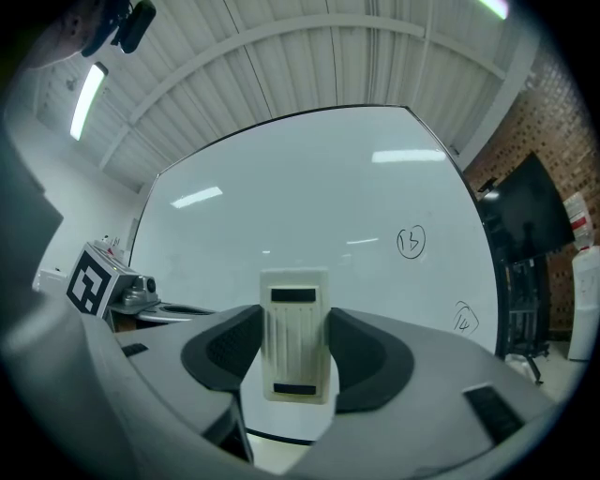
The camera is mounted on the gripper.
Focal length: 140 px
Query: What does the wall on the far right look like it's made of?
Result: It looks like it is made of brick.
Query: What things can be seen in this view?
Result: Gripper, whiteboard, held pale block, marker cube, dark screen, ceiling lights
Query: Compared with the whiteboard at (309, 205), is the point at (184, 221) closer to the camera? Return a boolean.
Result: False
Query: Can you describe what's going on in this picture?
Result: A gripper holds a pale rectangular object with two dark strips in front of a large whiteboard that has a couple of circled numbers written on it.
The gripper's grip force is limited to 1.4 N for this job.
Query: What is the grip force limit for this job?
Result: The grip force limit is 1.4 N.
